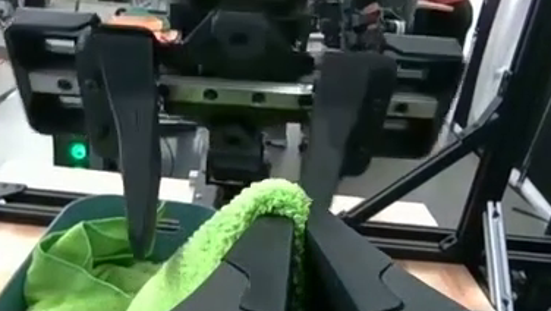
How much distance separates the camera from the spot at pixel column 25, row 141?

290.1 cm

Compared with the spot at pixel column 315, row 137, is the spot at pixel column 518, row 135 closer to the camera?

no

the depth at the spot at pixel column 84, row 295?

39.8 cm

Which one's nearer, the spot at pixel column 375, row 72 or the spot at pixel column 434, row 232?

the spot at pixel column 375, row 72

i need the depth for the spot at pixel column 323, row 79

17.5 cm

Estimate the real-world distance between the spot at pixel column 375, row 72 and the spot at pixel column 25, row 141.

316.4 cm

